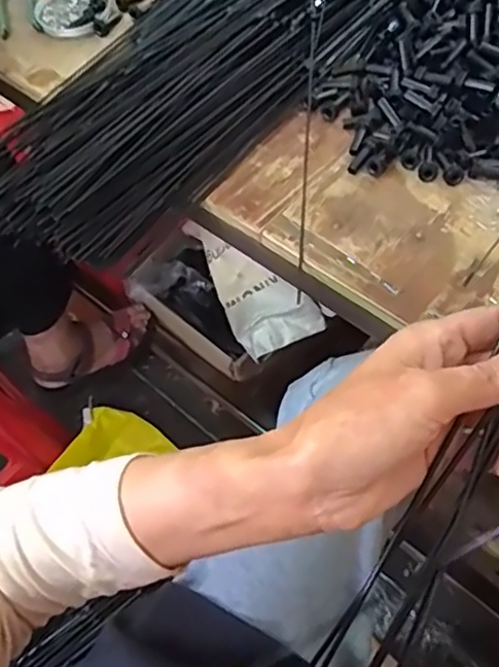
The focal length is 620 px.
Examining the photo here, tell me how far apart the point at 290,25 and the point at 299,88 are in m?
0.06

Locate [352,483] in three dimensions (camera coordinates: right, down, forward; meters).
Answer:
(0.043, 0.062, 0.257)

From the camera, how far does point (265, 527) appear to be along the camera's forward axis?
0.28 metres

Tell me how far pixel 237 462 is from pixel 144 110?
43.5cm

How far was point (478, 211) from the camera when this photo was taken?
552mm

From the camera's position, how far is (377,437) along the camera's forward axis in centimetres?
24.8

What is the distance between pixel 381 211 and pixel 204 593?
14.28 inches

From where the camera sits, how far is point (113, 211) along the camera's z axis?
0.57m

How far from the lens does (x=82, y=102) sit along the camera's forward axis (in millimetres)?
616

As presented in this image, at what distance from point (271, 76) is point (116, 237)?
22.6 cm

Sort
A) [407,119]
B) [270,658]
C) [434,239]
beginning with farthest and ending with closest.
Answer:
[407,119] → [434,239] → [270,658]

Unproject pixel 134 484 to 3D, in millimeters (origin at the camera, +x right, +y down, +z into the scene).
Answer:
(-56, 75, 311)

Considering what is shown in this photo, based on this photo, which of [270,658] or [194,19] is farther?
[194,19]

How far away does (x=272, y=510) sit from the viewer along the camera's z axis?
269 mm

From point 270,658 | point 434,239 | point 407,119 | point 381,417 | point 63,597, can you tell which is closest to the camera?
point 381,417

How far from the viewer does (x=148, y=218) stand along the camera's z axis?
0.58 metres

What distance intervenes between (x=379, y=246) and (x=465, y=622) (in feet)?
2.49

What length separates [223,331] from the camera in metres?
1.13

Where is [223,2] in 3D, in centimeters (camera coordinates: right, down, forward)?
(-2.6, -34.7, 66.1)

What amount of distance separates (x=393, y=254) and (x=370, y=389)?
303mm

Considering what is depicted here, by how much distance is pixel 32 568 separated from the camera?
1.121ft
